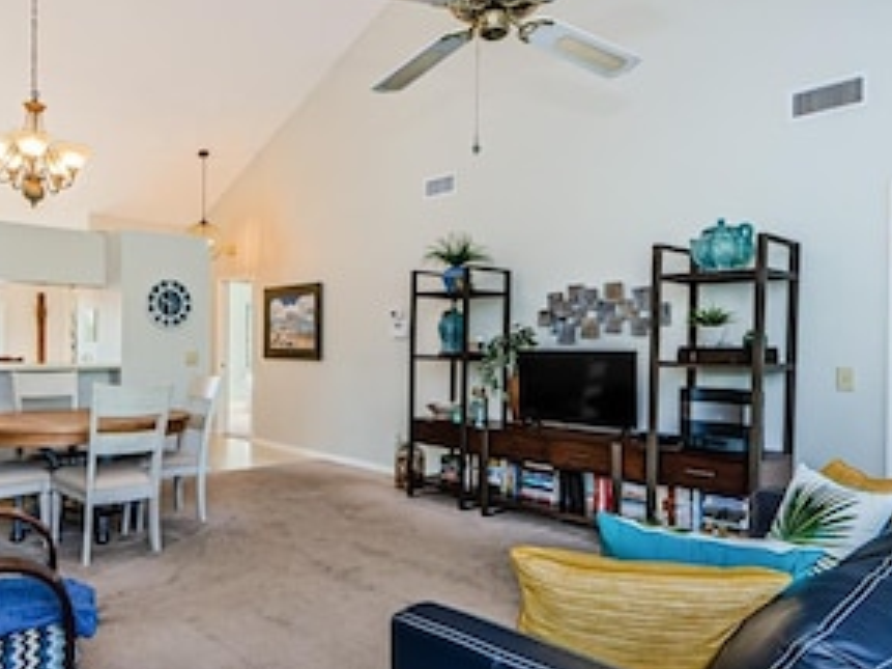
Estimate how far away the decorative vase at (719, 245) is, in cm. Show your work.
Edges: (689, 246), (756, 245)
Physical span ≈ 36.8 cm
Span in the image = √((756 - 689)² + (246 - 245)²) = 67 px
Focal length ≈ 760 px
Distance = focal length × physical span / span in the image = 760 × 36.8 / 67 = 417.4 cm
